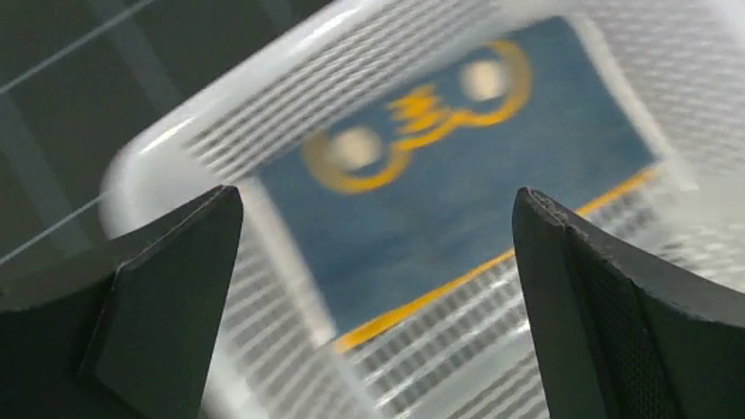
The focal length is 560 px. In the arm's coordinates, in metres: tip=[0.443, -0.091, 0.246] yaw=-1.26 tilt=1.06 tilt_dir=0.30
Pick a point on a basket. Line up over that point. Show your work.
Basket: pixel (436, 398)
Spot straight below the gripper: (370, 230)
Gap right in the picture ~ 0.045 m
Gap up in the picture ~ -0.109 m
Picture right, in the arm's axes = (cos(yaw), sin(yaw)) = (cos(-1.26), sin(-1.26)) = (0.306, -0.952)
Picture up, in the arm's axes = (-sin(yaw), cos(yaw)) = (0.952, 0.306)
Move = gap right * picture right + gap up * picture up = 0.045 * (0.306, -0.952) + (-0.109) * (0.952, 0.306) = (-0.090, -0.076) m
Target = tip + move = (0.443, -0.091) + (-0.090, -0.076) = (0.353, -0.167) m
Distance to move = sqrt((-0.090)**2 + (-0.076)**2) = 0.118 m
Lined up to begin with (within 0.02 m)? 0.118 >= 0.02, so no
